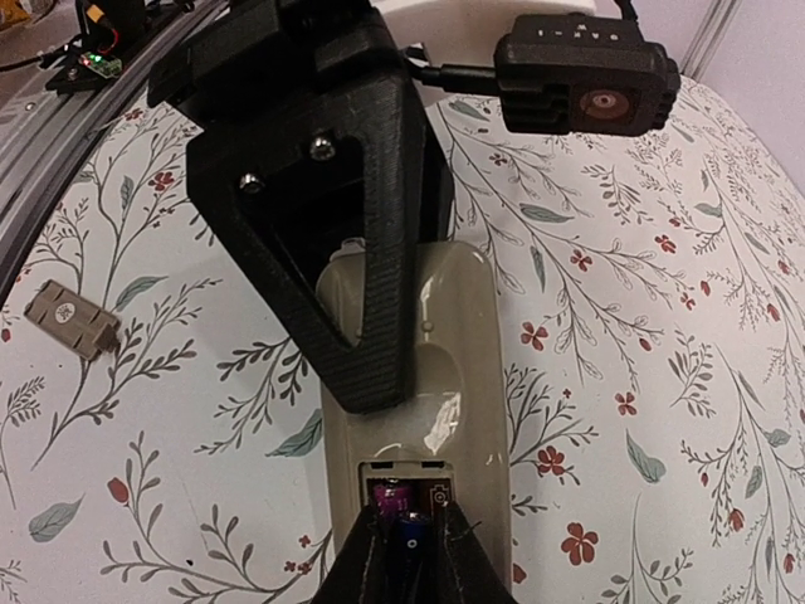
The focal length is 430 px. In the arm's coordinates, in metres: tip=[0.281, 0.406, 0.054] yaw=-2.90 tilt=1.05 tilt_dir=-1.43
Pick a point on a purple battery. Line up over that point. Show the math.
Purple battery: pixel (393, 496)
Spot straight below the gripper: (386, 531)
Offset right in the image ≈ -0.005 m
Offset up in the image ≈ 0.005 m
Image right, in the arm's axes = (cos(yaw), sin(yaw)) = (cos(-2.90), sin(-2.90)) = (-0.971, -0.239)
Image up, in the arm's axes = (-sin(yaw), cos(yaw)) = (0.239, -0.971)
Move = offset right * image right + offset up * image up = -0.005 * (-0.971, -0.239) + 0.005 * (0.239, -0.971) = (0.006, -0.004) m
New position = tip + move = (0.281, 0.406) + (0.006, -0.004) = (0.287, 0.402) m
Length of the move = sqrt(0.006^2 + (-0.004)^2) = 0.007 m
Lined up before moving (within 0.02 m)? 0.007 < 0.02, so yes
